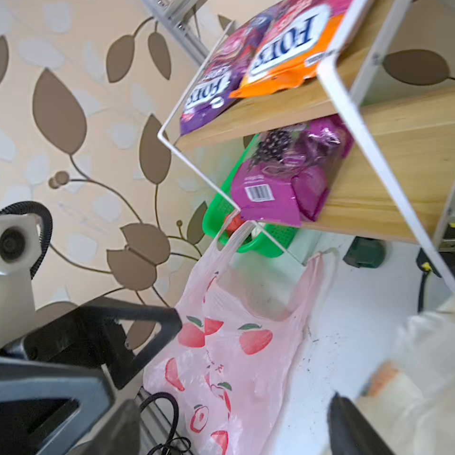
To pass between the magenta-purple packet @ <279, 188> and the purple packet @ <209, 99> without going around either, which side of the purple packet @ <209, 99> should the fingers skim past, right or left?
right
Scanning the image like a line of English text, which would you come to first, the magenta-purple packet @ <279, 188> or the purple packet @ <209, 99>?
the purple packet
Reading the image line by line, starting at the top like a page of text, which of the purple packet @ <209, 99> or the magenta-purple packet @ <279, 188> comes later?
the magenta-purple packet
